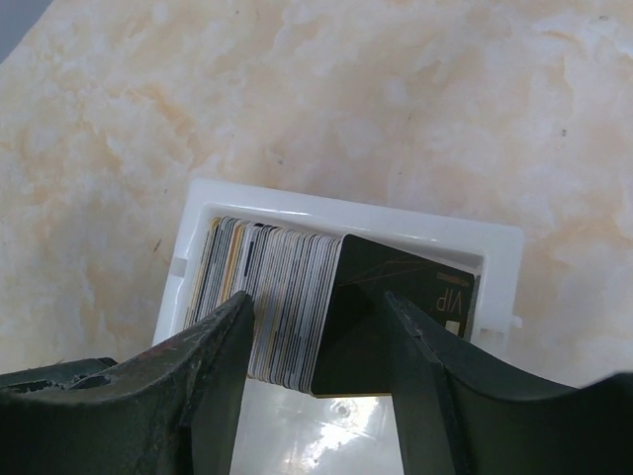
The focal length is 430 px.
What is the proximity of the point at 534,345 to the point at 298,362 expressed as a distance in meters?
0.114

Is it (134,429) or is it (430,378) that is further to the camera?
(430,378)

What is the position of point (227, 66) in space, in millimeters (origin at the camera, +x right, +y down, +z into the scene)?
(-54, -105, 264)

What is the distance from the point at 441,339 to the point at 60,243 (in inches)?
10.86

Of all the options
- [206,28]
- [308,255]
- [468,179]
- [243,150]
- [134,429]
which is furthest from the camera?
[206,28]

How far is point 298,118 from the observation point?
24.4 cm

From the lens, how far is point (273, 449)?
0.220 meters

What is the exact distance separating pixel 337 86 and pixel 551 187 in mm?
123

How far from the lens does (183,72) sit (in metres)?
0.275

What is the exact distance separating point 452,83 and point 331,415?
0.588ft

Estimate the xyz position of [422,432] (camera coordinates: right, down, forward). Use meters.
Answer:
(0.023, 0.043, 0.092)

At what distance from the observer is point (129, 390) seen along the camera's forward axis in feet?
0.223

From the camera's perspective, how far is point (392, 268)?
0.155 metres

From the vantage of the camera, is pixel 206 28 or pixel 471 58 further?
pixel 206 28

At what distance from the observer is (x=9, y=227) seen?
306 mm

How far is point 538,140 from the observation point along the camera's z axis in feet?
0.657

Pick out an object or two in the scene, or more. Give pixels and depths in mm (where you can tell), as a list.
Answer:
- pale plastic tray [356, 213]: 143 mm
- black card marked VIP [409, 292]

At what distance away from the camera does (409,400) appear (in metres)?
0.105
